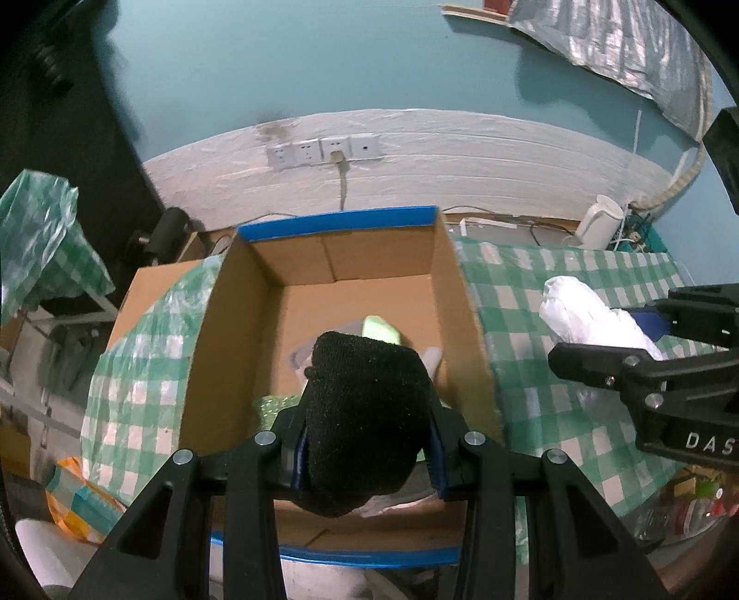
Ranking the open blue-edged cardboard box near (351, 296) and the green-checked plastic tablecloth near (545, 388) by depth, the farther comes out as the open blue-edged cardboard box.
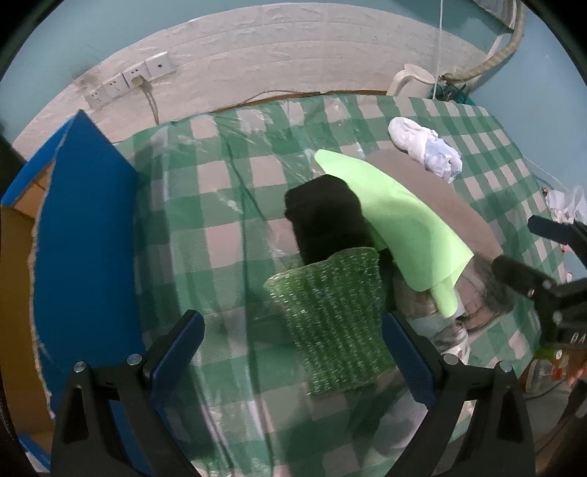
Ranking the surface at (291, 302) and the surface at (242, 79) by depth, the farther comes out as the surface at (242, 79).
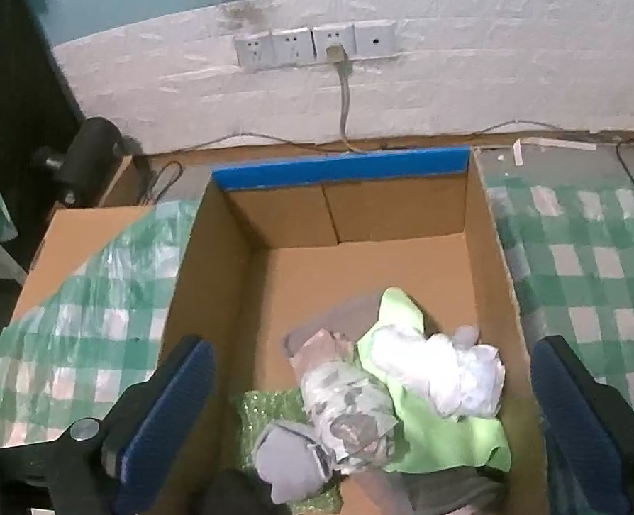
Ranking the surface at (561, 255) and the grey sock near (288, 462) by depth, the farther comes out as the surface at (561, 255).
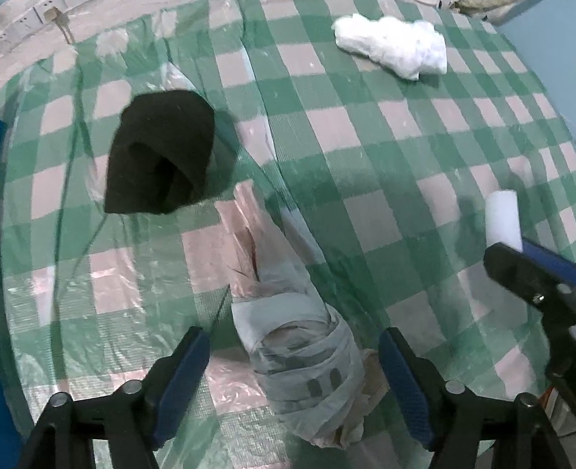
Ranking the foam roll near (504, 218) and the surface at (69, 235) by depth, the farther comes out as the surface at (69, 235).
